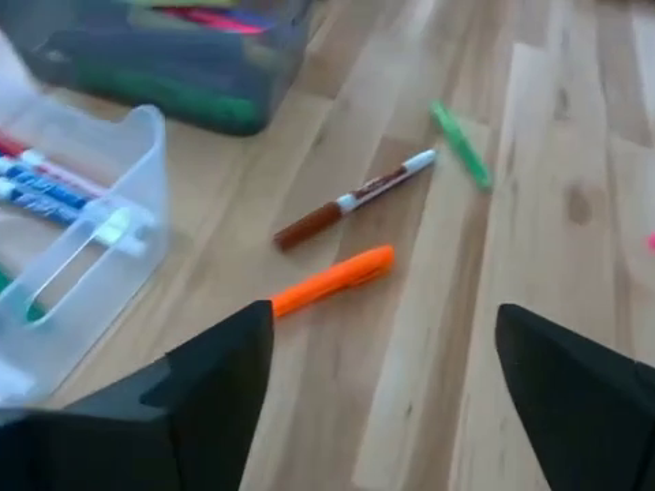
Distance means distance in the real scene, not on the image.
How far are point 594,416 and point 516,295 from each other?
0.21 m

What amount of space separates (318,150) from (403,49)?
0.515 ft

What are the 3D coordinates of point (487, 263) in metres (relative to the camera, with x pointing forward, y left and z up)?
(0.273, -0.101, -0.012)

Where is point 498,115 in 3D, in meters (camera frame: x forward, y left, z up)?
(0.358, -0.142, 0.108)

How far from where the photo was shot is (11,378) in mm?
203

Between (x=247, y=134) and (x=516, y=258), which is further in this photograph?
(x=247, y=134)

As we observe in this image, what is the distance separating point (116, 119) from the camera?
0.31 metres

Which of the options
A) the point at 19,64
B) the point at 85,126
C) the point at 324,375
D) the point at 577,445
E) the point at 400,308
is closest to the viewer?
the point at 577,445

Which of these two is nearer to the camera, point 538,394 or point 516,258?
point 538,394

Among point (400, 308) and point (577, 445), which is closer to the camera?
point (577, 445)

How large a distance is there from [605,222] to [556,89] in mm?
153

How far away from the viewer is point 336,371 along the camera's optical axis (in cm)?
22.5

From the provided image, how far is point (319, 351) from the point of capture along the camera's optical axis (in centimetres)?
23.0

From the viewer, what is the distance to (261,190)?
28.5 centimetres

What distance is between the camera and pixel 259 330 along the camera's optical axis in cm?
9.1

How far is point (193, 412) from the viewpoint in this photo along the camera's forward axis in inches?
2.47

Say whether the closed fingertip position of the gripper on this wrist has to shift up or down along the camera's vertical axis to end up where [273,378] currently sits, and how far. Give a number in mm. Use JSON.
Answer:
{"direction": "down", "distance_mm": 46}

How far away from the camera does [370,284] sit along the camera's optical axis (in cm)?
25.6

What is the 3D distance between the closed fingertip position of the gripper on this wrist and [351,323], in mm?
134

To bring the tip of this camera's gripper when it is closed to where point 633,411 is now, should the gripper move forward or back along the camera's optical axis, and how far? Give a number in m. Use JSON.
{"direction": "back", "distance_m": 0.048}

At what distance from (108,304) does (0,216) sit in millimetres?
84

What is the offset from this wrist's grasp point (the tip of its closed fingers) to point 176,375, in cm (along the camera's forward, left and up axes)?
(-4.1, 3.9, 0.1)

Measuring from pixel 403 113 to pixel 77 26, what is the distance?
223 mm

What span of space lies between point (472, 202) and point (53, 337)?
25.6cm

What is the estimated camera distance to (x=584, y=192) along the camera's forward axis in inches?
12.55

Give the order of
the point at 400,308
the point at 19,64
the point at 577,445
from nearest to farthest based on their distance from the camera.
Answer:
1. the point at 577,445
2. the point at 400,308
3. the point at 19,64

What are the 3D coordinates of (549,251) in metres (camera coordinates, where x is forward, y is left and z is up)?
(0.284, -0.147, -0.004)
